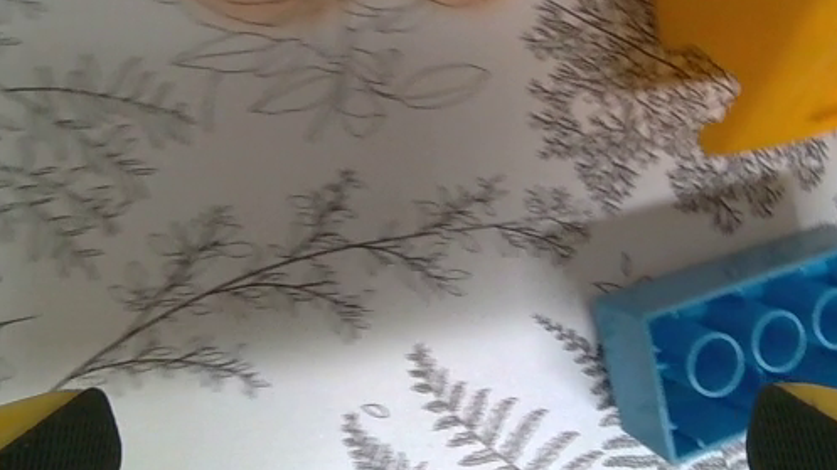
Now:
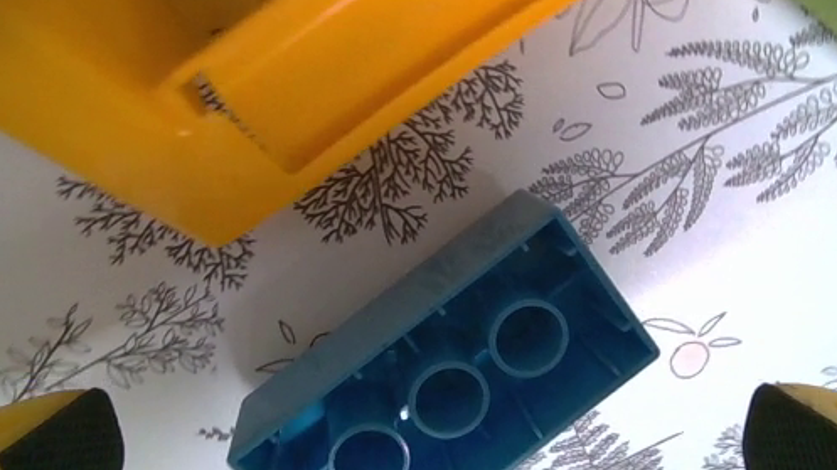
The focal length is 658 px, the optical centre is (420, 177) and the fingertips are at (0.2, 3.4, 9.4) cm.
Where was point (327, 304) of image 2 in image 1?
[660, 255]
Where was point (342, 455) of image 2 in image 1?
[702, 351]
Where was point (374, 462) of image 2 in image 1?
[713, 367]
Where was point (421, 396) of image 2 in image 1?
[764, 331]
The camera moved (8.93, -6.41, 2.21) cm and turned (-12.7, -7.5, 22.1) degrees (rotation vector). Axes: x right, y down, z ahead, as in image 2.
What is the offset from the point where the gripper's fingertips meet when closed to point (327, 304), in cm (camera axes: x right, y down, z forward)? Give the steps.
In image 1: (660, 255)
Lens distortion: small
Corrected for the turn = (660, 255) rotated by (12.7, 7.5, -22.1) degrees = (750, -9)
Parallax in x = 750 - 327 = 423 px
Pixels from centre = 750 - 420 = 330 px
Depth = (focal length · move right - pixels from centre · move ahead) / parallax = (658 · 8.93 - 330 · 2.21) / 423 = (5875.94 - 729.3) / 423 = 5146.64 / 423 = 12.2 cm
Right of the camera = (x - centre x) · depth / focal length = (327 - 420) · 12.2 / 658 = -1.7 cm
Down from the camera = (y - centre y) · depth / focal length = (304 - 177) · 12.2 / 658 = 2.4 cm
From the fingertips = (right, down, depth) - fingertips = (-1.7, 2.4, 12.2) - (0.2, 3.4, 9.4) = (-1.9, -1.0, 2.8) cm
Would closing now pinch that exact spot? no
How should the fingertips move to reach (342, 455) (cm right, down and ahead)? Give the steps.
In image 1: (702, 351)
Lens distortion: small
Corrected for the turn = (702, 351) rotated by (12.7, 7.5, -22.1) degrees = (824, 70)
Parallax in x = 824 - 342 = 482 px
Pixels from centre = 824 - 420 = 404 px
Depth = (focal length · move right - pixels from centre · move ahead) / parallax = (658 · 8.93 - 404 · 2.21) / 482 = (5875.94 - 892.84) / 482 = 4983.1 / 482 = 10.3 cm
Right of the camera = (x - centre x) · depth / focal length = (342 - 420) · 10.3 / 658 = -1.2 cm
Down from the camera = (y - centre y) · depth / focal length = (455 - 177) · 10.3 / 658 = 4.4 cm
From the fingertips = (right, down, depth) - fingertips = (-1.2, 4.4, 10.3) - (0.2, 3.4, 9.4) = (-1.4, 1.0, 0.9) cm
Would closing now pinch that exact spot? maybe
